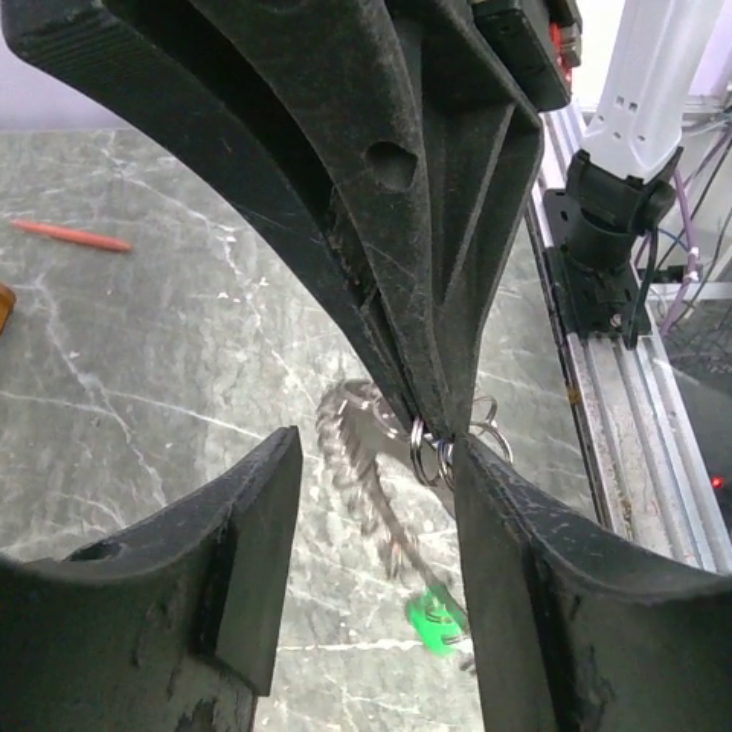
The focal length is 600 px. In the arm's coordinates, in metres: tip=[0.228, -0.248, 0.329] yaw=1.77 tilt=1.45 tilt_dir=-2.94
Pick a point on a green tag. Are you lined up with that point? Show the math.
Green tag: pixel (429, 616)
Going straight down, the gripper lands at: (393, 647)
Offset right in the image ≈ 0.027 m
Offset up in the image ≈ 0.020 m
Image right, in the arm's axes = (cos(yaw), sin(yaw)) = (cos(1.77), sin(1.77)) = (-0.198, 0.980)
Image up, in the arm's axes = (-sin(yaw), cos(yaw)) = (-0.980, -0.198)
Move = offset right × image right + offset up × image up = 0.027 × (-0.198, 0.980) + 0.020 × (-0.980, -0.198) = (-0.025, 0.022) m
Goal = tip + move = (0.228, -0.248) + (-0.025, 0.022) = (0.203, -0.226) m
Length of the move = √((-0.025)² + 0.022²) = 0.033 m
Lined up (within 0.02 m)? 0.033 ≥ 0.02, so no
